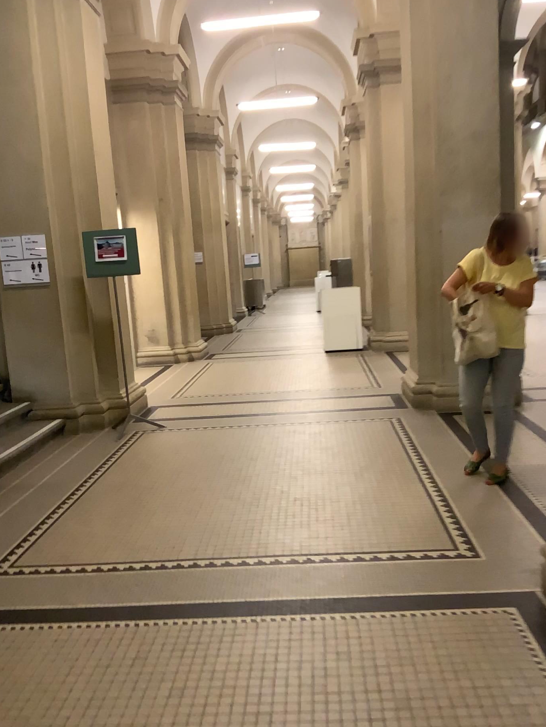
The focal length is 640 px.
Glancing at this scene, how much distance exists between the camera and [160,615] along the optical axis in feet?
8.71

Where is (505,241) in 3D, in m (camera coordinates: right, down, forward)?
(1.39, -0.73, 3.82)

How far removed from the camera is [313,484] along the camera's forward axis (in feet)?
13.4

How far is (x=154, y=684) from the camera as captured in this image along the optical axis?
2229 millimetres

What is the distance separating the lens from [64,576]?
3.07m

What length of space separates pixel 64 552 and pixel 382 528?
166 centimetres

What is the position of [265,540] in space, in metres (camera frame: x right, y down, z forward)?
(-0.04, 0.92, 3.31)

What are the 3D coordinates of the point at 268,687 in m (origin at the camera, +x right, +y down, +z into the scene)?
(-0.02, 1.10, 2.17)

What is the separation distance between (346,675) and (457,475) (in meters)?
2.15

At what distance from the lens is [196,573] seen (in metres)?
3.01

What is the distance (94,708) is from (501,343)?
290cm

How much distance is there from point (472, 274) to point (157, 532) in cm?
238

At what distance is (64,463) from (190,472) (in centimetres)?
111

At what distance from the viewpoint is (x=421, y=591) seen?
8.90ft

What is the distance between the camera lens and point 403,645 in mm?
2342

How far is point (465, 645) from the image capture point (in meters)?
2.32

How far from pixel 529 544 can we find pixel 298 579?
1.15 meters

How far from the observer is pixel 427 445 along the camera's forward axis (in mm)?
4761
